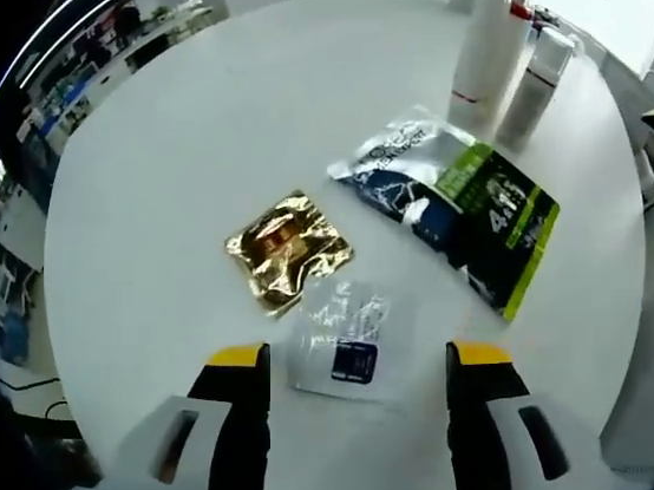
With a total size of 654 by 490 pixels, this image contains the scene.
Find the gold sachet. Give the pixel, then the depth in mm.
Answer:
(288, 252), 152 mm

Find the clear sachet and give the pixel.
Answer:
(346, 340)

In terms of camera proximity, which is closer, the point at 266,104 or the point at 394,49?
the point at 266,104

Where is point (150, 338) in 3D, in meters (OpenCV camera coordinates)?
(-0.128, 0.067, 0.137)

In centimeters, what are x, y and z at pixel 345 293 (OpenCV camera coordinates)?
(1.0, 2.7, 13.8)

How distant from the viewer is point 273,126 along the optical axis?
205 millimetres

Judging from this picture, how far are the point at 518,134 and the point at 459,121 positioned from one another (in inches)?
2.22

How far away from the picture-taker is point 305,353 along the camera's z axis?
12.7 cm

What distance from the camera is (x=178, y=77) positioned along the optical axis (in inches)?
12.51

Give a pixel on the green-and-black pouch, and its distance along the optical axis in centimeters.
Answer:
(451,204), 14.9 centimeters

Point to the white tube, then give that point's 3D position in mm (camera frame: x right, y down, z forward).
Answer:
(483, 45), at (106, -142, 107)

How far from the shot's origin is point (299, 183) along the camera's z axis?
0.568 ft

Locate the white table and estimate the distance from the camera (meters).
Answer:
[162,150], 0.218 meters

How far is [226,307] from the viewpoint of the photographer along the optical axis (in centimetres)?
14.2

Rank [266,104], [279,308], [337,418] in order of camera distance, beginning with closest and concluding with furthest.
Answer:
[337,418] → [279,308] → [266,104]

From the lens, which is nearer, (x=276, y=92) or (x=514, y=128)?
(x=514, y=128)

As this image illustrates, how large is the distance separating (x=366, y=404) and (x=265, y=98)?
0.920ft

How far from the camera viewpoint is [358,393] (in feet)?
0.38

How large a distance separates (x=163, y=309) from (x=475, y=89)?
0.944 ft

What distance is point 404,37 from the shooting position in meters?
0.29

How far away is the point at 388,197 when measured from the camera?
0.514ft

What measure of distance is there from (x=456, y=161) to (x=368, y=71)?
0.536 feet
